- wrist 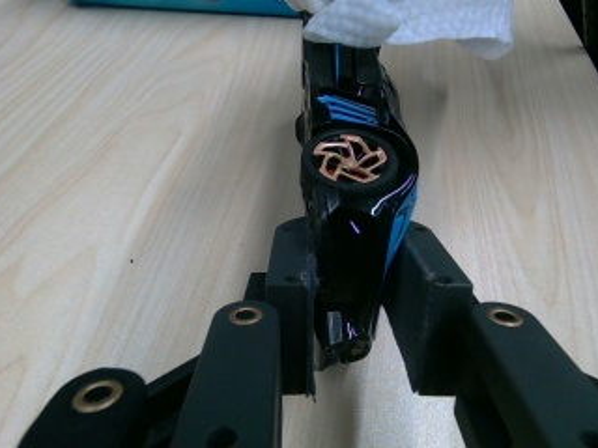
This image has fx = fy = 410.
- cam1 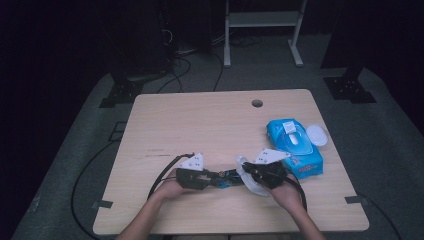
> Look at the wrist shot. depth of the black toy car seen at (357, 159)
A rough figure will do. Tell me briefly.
76 millimetres.
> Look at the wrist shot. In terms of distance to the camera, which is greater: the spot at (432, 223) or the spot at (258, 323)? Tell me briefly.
The spot at (432, 223), I'd say.
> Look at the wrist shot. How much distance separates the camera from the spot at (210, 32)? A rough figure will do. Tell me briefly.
The camera is 256 millimetres from the spot at (210, 32).
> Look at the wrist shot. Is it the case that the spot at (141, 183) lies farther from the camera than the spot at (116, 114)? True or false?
false
